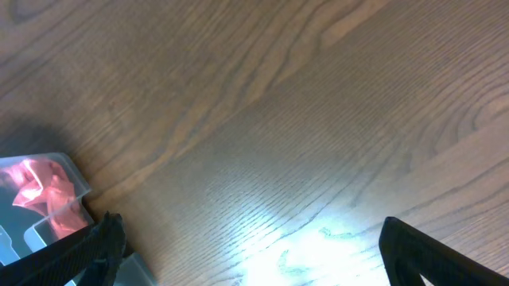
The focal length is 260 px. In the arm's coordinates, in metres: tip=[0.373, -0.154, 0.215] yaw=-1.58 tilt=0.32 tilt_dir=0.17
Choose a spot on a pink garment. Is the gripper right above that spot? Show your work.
Pink garment: at (40, 178)
Where the gripper would land: (263, 150)
Error right in the image ≈ -0.248 m
Error up in the image ≈ -0.028 m
Image right, in the arm's axes = (cos(yaw), sin(yaw)) = (cos(-1.58), sin(-1.58)) = (-0.009, -1.000)
Image up, in the arm's axes = (-sin(yaw), cos(yaw)) = (1.000, -0.009)
Move = error right · image right + error up · image up = -0.248 · (-0.009, -1.000) + (-0.028) · (1.000, -0.009) = (-0.026, 0.248) m
Target = tip + move = (0.373, -0.154) + (-0.026, 0.248) = (0.347, 0.094) m
Length of the move = √((-0.026)² + 0.248²) = 0.249 m
Lined up (within 0.02 m)? 0.249 ≥ 0.02, so no
